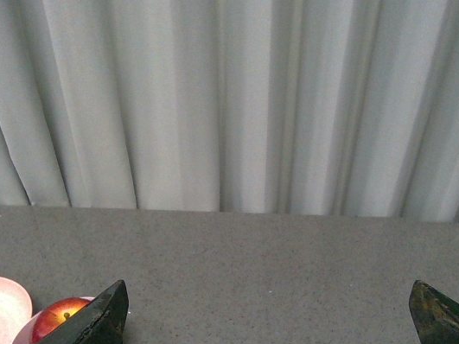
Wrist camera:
How far is the apple near (61, 310) from the end of the gripper fingers? about 361 mm
